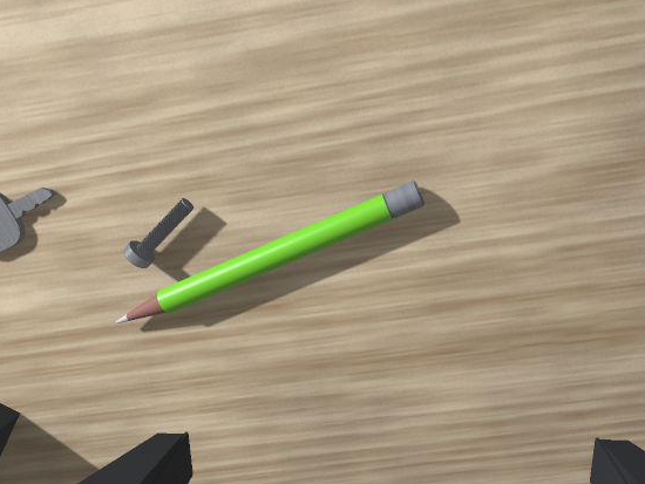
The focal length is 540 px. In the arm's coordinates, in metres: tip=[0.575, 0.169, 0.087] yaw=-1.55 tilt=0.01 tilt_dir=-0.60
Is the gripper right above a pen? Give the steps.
Pen: pixel (282, 251)
Where the gripper would land: (388, 326)
Gap right in the image ~ -0.041 m
Gap up in the image ~ 0.035 m
Image right, in the arm's axes = (cos(yaw), sin(yaw)) = (cos(-1.55), sin(-1.55)) = (0.021, -1.000)
Image up, in the arm's axes = (-sin(yaw), cos(yaw)) = (1.000, 0.021)
Move = gap right * image right + gap up * image up = -0.041 * (0.021, -1.000) + 0.035 * (1.000, 0.021) = (0.034, 0.042) m
New position = tip + move = (0.575, 0.169) + (0.034, 0.042) = (0.609, 0.211) m
Length of the move = sqrt(0.034**2 + 0.042**2) = 0.054 m
Lined up (within 0.02 m)? 0.054 >= 0.02, so no
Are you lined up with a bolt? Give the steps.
Bolt: pixel (156, 236)
Where the gripper would land: (388, 326)
Gap right in the image ~ -0.090 m
Gap up in the image ~ 0.040 m
Image right, in the arm's axes = (cos(yaw), sin(yaw)) = (cos(-1.55), sin(-1.55)) = (0.021, -1.000)
Image up, in the arm's axes = (-sin(yaw), cos(yaw)) = (1.000, 0.021)
Move = gap right * image right + gap up * image up = -0.090 * (0.021, -1.000) + 0.040 * (1.000, 0.021) = (0.038, 0.091) m
New position = tip + move = (0.575, 0.169) + (0.038, 0.091) = (0.613, 0.260) m
Length of the move = sqrt(0.038**2 + 0.091**2) = 0.099 m
Lined up (within 0.02 m)? 0.099 >= 0.02, so no
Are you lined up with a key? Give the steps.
Key: pixel (13, 215)
Where the gripper would land: (388, 326)
Gap right in the image ~ -0.149 m
Gap up in the image ~ 0.048 m
Image right, in the arm's axes = (cos(yaw), sin(yaw)) = (cos(-1.55), sin(-1.55)) = (0.021, -1.000)
Image up, in the arm's axes = (-sin(yaw), cos(yaw)) = (1.000, 0.021)
Move = gap right * image right + gap up * image up = -0.149 * (0.021, -1.000) + 0.048 * (1.000, 0.021) = (0.045, 0.150) m
New position = tip + move = (0.575, 0.169) + (0.045, 0.150) = (0.620, 0.319) m
Length of the move = sqrt(0.045**2 + 0.150**2) = 0.157 m
Lined up (within 0.02 m)? 0.157 >= 0.02, so no
